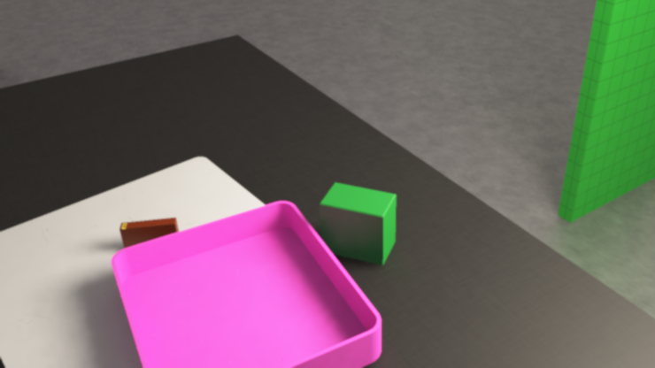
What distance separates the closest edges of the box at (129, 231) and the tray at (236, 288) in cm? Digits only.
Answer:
2.8
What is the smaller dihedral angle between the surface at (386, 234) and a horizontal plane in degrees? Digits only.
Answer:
90
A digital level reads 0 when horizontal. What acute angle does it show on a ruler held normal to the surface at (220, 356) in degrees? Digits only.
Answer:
90
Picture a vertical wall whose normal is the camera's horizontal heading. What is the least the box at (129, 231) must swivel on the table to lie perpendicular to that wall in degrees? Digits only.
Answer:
86
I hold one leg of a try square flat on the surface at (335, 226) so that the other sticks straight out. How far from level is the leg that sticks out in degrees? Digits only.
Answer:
0
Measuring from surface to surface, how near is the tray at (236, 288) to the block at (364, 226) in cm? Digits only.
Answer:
1.1
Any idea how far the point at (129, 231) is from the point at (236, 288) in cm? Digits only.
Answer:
14.4
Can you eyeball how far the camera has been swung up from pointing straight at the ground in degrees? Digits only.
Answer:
56
